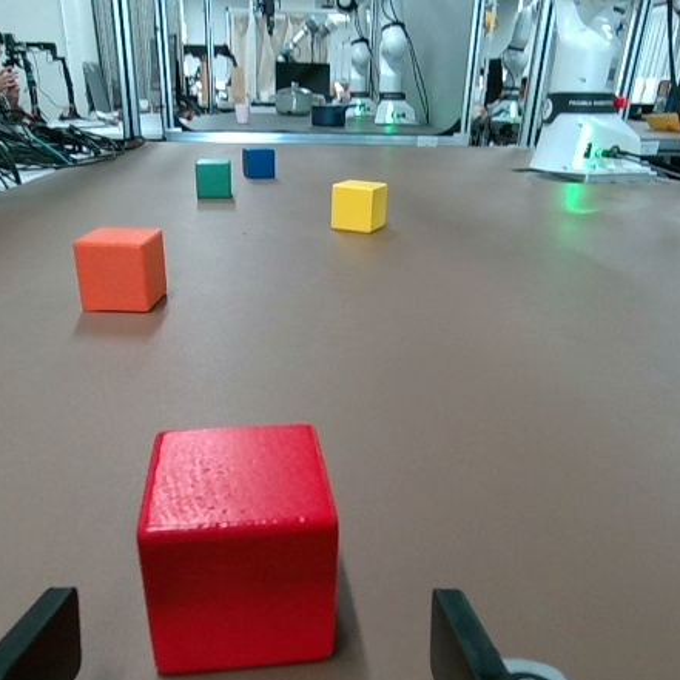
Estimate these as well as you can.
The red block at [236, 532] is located 3 centimeters from the end effector's fingertips.
